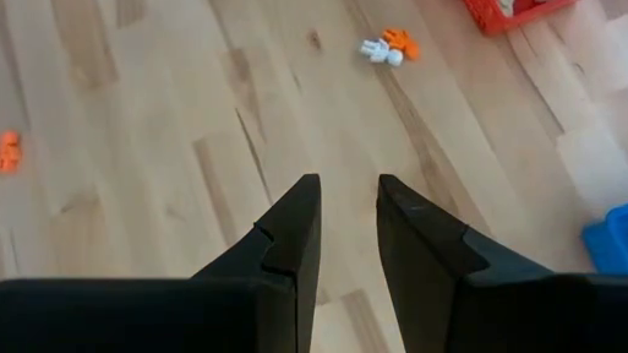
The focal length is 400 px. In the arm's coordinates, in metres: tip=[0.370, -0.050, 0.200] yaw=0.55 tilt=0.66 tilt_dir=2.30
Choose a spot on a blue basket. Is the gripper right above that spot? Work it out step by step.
Blue basket: pixel (618, 248)
Where the gripper would land: (370, 231)
Offset right in the picture ≈ 0.149 m
Offset up in the picture ≈ -0.013 m
Picture right, in the arm's axes = (cos(yaw), sin(yaw)) = (cos(0.55), sin(0.55)) = (0.853, 0.523)
Picture up, in the arm's axes = (-sin(yaw), cos(yaw)) = (-0.523, 0.853)
Move = offset right × picture right + offset up × picture up = 0.149 × (0.853, 0.523) + (-0.013) × (-0.523, 0.853) = (0.134, 0.067) m
Target = tip + move = (0.370, -0.050) + (0.134, 0.067) = (0.504, 0.017) m
Distance to move = √(0.134² + 0.067²) = 0.150 m
Lined up (within 0.02 m)? 0.150 ≥ 0.02, so no
